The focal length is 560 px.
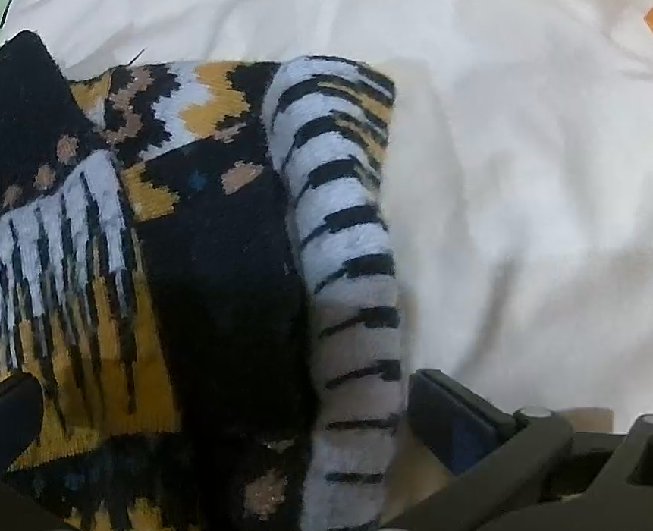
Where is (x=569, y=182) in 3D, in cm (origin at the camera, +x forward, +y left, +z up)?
(12.9, -6.0, 1.9)

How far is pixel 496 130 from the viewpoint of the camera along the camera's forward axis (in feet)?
0.46

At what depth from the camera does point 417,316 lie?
13.5cm

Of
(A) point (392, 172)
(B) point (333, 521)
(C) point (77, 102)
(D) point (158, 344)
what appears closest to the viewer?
(B) point (333, 521)

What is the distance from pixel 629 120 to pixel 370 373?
89mm

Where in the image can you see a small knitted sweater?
[102,268]

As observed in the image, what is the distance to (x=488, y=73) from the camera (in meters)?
0.14

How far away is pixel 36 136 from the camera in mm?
175

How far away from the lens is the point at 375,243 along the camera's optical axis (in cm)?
12.2

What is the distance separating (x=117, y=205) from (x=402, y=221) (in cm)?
7.6

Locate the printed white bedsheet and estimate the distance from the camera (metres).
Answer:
[488,70], 0.144 metres

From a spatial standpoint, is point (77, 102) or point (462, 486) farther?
point (77, 102)

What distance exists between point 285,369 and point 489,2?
0.379 feet

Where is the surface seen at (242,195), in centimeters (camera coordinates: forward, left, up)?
(14.8, 2.2, 1.9)

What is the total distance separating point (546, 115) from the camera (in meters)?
0.14

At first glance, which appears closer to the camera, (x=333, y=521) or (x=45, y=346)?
(x=333, y=521)

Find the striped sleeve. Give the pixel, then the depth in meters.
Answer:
(344, 237), 0.123 meters

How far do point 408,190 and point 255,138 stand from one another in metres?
0.04

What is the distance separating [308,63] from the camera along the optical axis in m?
0.14

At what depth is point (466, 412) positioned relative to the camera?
0.323 ft
